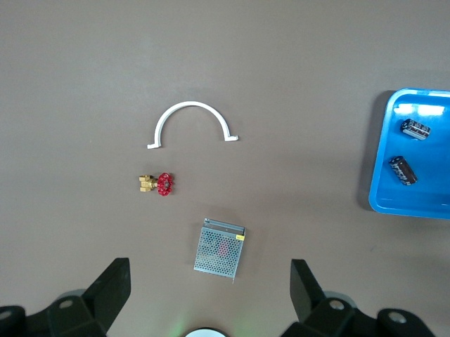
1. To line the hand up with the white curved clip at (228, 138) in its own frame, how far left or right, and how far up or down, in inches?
In gripper coordinates, pointing the fingers straight at the white curved clip at (228, 138) calls for a shift of 0.5 in right and 3.7 in up.
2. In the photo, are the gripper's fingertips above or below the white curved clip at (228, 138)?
The gripper's fingertips appear below the white curved clip at (228, 138) in the photo.
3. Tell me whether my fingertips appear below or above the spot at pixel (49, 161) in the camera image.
The fingertips appear below the spot at pixel (49, 161) in the camera image.
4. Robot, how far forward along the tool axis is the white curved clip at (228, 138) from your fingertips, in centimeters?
Measured along the approach axis, the fingertips are short of the white curved clip at (228, 138) by 42.9 cm.
